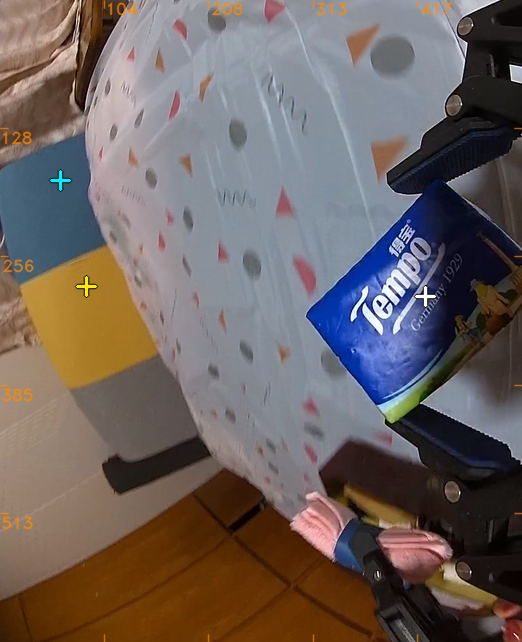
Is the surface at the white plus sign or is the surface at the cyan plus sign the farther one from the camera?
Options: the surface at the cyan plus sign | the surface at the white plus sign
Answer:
the surface at the cyan plus sign
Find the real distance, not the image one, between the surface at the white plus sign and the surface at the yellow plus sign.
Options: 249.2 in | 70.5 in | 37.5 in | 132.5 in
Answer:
37.5 in
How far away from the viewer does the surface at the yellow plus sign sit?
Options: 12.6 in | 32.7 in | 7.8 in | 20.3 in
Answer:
32.7 in
